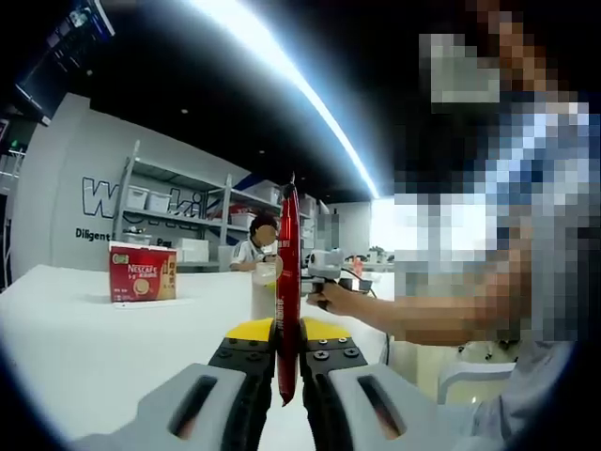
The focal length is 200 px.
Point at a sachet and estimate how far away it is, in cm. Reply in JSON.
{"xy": [288, 282], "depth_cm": 9.8}
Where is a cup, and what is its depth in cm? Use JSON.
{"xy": [264, 291], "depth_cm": 38.8}
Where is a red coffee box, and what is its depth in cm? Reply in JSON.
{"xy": [143, 273], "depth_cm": 47.8}
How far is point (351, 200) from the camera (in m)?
5.23
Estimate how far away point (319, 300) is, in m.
0.46
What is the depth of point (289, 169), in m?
4.17
